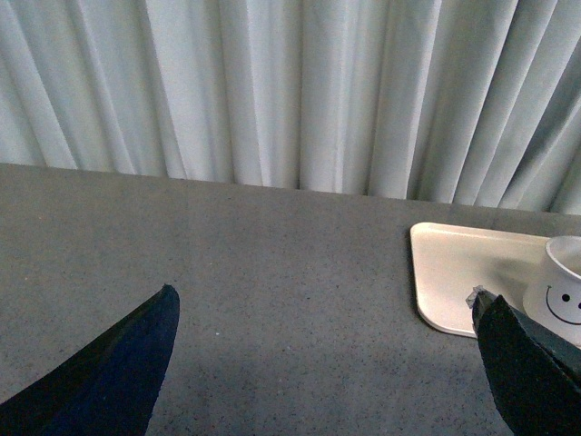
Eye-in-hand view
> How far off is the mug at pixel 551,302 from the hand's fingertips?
40.7 centimeters.
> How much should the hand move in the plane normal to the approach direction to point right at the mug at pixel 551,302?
Right by 27.7 centimeters; down by 20.1 centimeters.
